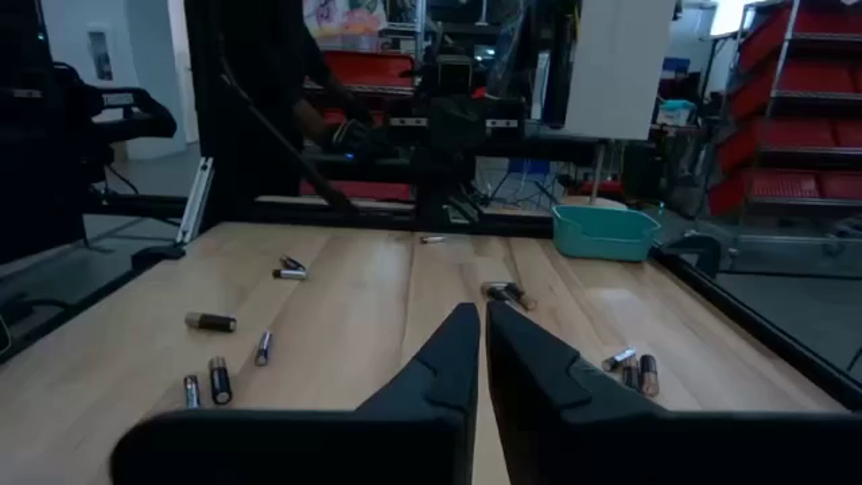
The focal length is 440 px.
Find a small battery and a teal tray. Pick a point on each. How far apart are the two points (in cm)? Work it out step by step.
Small battery: pixel (220, 379), depth ~ 34.4 cm
Teal tray: pixel (612, 227), depth ~ 74.6 cm
Difference in the image plane ~ 49.1 cm
Depth difference = 74.6 - 34.4 = 40.2 cm
Straight-line distance = sqrt(difference in the image plane**2 + depth difference**2) = sqrt(49.1**2 + 40.2**2) = 63.5 cm
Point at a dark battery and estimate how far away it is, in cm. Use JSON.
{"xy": [648, 361], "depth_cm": 39.9}
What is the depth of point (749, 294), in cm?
266.3
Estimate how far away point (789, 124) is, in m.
2.532
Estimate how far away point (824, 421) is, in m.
0.035
